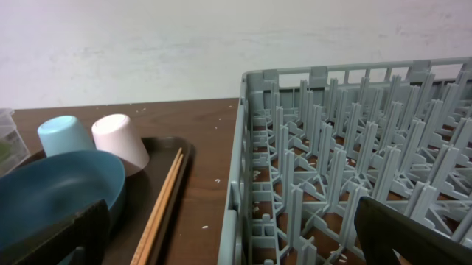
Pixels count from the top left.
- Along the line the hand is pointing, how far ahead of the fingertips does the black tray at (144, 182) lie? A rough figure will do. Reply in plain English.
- 9 inches ahead.
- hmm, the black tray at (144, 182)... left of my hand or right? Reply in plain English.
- For the black tray at (144, 182), it's left.
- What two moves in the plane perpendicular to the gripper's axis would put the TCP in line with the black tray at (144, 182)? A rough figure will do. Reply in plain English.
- It's 5 inches to the left and 6 inches down in the gripper's frame.
